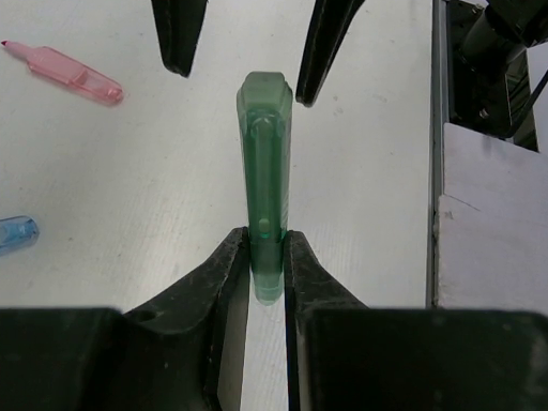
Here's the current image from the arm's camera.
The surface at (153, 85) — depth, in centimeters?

39.6

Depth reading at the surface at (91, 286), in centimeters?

31.3

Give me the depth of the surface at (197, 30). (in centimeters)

11.8

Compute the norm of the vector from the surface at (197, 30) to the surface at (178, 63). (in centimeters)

1.3

